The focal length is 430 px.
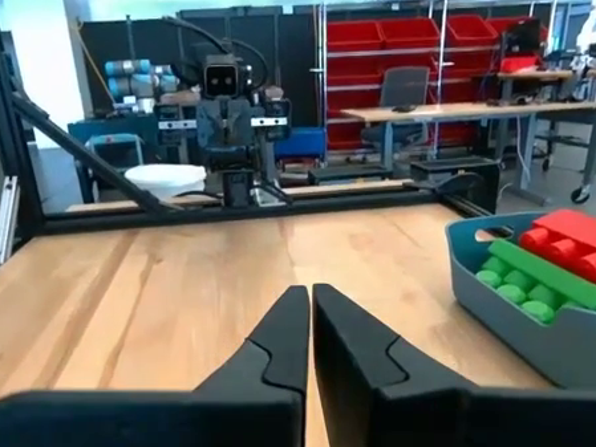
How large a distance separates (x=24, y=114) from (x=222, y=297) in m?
0.466

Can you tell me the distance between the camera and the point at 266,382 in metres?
0.060

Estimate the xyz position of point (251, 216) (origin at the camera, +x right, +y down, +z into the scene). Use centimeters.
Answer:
(-8.3, -1.2, 76.3)

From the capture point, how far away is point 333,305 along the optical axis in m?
0.092

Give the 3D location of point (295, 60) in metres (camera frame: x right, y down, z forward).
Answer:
(-0.031, -1.610, 4.284)

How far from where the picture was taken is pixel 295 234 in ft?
2.261

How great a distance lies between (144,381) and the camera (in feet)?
1.190

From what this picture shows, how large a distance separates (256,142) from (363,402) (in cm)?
58.1

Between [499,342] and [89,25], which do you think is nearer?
[499,342]

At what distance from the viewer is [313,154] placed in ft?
12.813

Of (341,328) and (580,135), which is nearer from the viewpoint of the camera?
(341,328)

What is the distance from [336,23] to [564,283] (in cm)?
422.1

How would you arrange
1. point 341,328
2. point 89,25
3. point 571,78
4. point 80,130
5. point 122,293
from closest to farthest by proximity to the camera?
1. point 341,328
2. point 122,293
3. point 80,130
4. point 571,78
5. point 89,25

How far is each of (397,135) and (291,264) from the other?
336.2 centimetres

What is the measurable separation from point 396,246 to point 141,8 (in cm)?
461.9

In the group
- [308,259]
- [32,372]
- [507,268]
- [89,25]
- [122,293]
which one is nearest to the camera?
[32,372]

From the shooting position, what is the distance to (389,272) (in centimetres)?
54.9

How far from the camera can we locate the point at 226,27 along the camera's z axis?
4.249 m

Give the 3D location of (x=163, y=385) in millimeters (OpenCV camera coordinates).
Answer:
(-114, 137, 357)

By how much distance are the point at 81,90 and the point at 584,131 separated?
186.39 inches

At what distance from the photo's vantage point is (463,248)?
47.4 centimetres

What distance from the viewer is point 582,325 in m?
0.319

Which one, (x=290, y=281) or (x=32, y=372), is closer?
(x=32, y=372)
